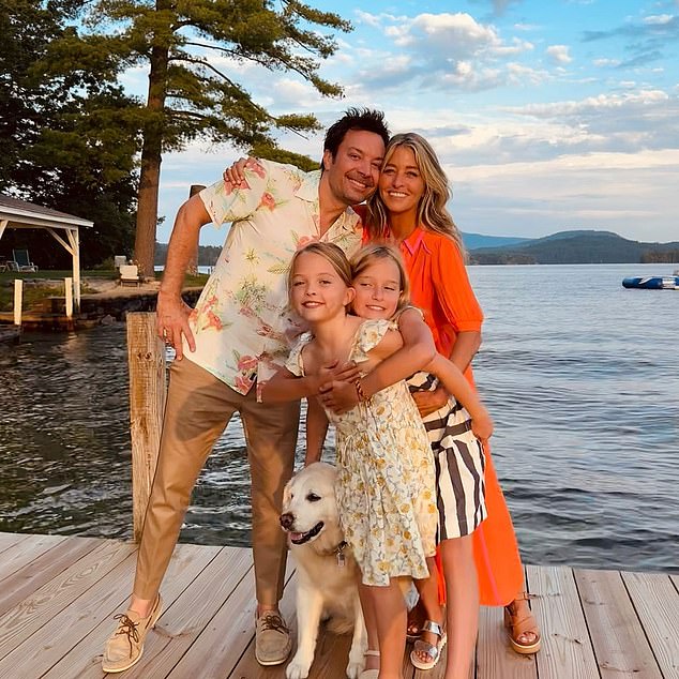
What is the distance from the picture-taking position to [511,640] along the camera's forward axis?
316 cm

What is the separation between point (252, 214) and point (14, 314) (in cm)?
2033

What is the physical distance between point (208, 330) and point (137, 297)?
78.5 ft

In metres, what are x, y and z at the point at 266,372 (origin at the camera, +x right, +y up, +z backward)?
(-0.27, -0.12, -2.99)

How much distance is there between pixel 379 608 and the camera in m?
2.64

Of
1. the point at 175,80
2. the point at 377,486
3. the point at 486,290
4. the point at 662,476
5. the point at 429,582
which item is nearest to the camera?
the point at 377,486

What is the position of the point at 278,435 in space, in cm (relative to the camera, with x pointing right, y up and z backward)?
(-24, -39, -326)

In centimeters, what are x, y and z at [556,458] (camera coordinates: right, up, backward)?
(273, -150, -1016)

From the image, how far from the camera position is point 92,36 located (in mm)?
27875

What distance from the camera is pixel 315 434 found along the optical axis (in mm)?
3066

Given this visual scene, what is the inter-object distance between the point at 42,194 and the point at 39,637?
1483 inches

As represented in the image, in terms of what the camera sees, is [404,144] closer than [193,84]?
Yes

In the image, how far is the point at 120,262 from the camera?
33.4 meters

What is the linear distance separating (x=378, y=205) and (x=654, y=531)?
18.8ft

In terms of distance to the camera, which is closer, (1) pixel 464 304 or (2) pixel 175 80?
(1) pixel 464 304

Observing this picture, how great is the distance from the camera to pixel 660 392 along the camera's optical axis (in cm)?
1523

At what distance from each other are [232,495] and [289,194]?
19.2ft

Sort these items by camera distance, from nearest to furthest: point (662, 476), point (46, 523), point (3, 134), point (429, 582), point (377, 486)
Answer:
point (377, 486), point (429, 582), point (46, 523), point (662, 476), point (3, 134)

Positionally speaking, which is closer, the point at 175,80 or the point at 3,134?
the point at 175,80

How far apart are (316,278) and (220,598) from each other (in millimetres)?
1701

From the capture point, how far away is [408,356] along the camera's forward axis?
254cm

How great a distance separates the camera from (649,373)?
17.9 metres

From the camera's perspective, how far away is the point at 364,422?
8.66 feet
